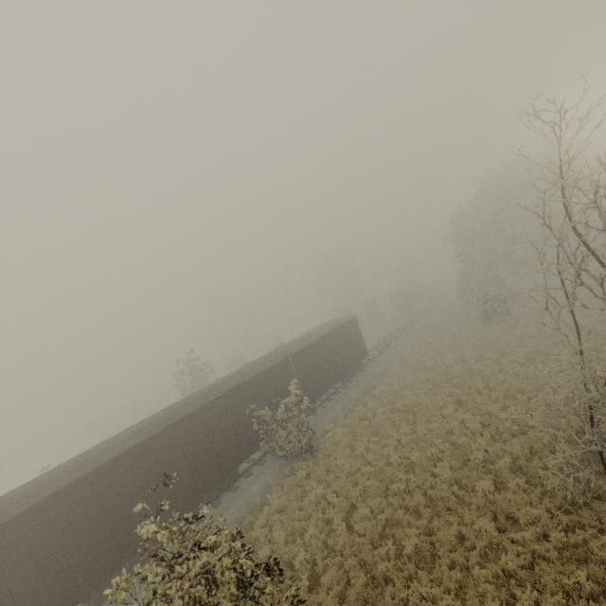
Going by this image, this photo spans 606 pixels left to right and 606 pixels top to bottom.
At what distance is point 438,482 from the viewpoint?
11.9 meters

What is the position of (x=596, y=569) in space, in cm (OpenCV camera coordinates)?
(696, 633, 719)

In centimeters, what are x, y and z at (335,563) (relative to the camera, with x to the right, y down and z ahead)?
(107, 856, 995)

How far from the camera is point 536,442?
11844mm

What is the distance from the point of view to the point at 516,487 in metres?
10.3

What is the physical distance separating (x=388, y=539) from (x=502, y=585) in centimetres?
347

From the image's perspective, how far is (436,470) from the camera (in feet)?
40.7

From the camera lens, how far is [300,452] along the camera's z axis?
56.6ft

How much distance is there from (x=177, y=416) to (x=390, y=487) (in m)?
9.62

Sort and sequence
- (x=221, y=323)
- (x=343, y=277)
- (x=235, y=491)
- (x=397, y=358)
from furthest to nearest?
(x=221, y=323) > (x=343, y=277) > (x=397, y=358) > (x=235, y=491)

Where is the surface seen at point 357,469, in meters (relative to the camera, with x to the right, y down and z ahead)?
(2.62, 7.99, 14.56)

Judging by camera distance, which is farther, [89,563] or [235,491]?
[235,491]

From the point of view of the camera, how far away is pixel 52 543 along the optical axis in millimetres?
9805

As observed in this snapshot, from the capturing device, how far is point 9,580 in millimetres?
8984

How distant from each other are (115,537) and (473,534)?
12.2 metres

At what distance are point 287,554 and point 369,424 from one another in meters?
8.81

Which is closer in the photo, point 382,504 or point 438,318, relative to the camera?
point 382,504

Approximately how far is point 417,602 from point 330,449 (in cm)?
899

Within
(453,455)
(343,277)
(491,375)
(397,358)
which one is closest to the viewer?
(453,455)

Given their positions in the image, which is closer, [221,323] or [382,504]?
[382,504]

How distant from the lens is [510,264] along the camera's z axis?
3092 cm

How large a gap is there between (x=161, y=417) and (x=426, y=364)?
18.8 m
